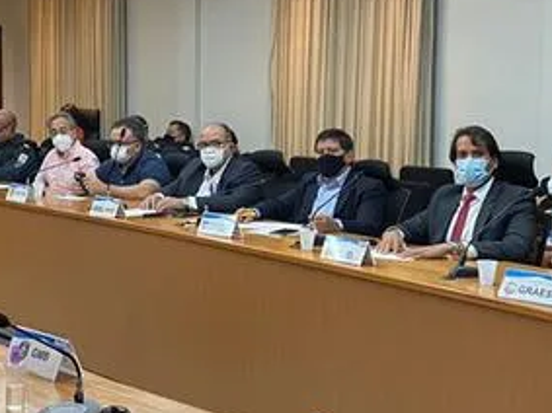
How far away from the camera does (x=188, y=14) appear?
9.82 m

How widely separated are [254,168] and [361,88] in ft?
8.78

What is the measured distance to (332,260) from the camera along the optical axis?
12.2 ft

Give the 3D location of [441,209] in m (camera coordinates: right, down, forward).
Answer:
(0.67, 0.01, 4.74)

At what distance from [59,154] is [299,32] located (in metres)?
2.99

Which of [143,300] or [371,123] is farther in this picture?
[371,123]

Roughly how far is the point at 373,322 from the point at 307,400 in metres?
0.42

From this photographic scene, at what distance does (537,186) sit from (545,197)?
0.79 meters

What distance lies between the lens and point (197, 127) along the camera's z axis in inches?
391

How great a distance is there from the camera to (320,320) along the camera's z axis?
3706 millimetres

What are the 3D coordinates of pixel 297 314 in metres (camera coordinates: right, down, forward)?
(0.07, 0.36, 3.80)

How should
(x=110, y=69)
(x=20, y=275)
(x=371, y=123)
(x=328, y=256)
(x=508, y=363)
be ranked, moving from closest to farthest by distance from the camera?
(x=508, y=363) < (x=328, y=256) < (x=20, y=275) < (x=371, y=123) < (x=110, y=69)

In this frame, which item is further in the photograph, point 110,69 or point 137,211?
point 110,69

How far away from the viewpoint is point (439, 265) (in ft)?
12.2

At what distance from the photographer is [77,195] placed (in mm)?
5885

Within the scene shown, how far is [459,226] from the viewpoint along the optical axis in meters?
4.63

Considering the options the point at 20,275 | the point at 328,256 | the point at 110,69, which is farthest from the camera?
the point at 110,69

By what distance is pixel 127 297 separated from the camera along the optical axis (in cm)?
459

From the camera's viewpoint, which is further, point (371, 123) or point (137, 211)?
point (371, 123)

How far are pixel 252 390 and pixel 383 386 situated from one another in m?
0.64

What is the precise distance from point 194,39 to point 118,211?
5.18 metres

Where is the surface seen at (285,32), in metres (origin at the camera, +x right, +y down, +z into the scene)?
(0.07, -1.36, 8.95)

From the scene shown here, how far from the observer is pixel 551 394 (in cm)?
298
